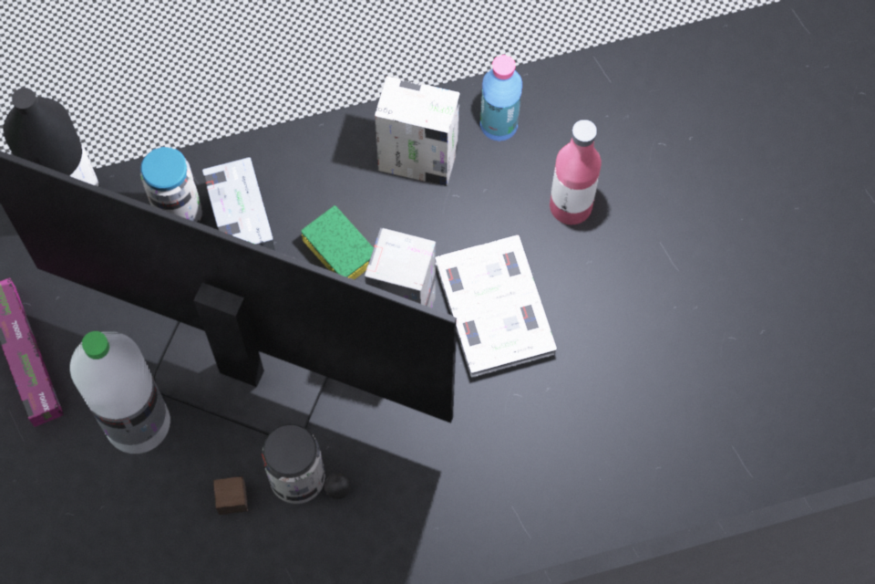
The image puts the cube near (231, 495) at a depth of 2.20 metres.
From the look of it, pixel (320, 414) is 2.28 metres from the camera.
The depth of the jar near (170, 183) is 2.24 metres.
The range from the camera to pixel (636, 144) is 2.43 metres.
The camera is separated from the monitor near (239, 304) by 2.04 metres.
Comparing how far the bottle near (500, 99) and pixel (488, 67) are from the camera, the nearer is the bottle near (500, 99).
